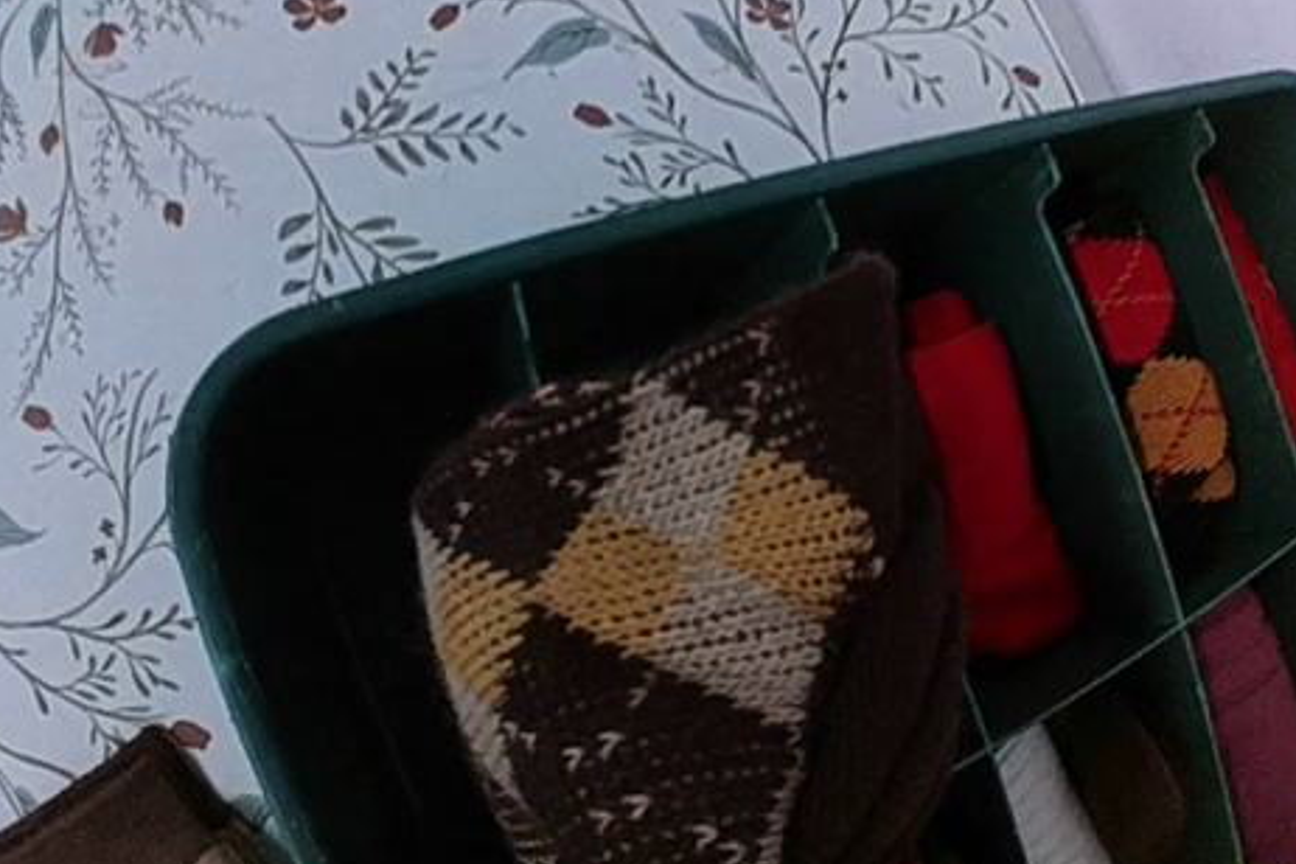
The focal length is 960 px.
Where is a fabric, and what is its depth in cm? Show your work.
Pixel: (1019, 587)
Edges: (951, 292), (1032, 648)
Size in pixels = √((1032 − 951)² + (648 − 292)²) = 365 px
Physical size ≈ 8.6 cm
Distance = focal length × physical size / size in pixels = 960 × 8.6 / 365 = 22.6 cm
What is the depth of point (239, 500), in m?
0.152
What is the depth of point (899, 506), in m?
0.089
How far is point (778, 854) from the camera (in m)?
0.074
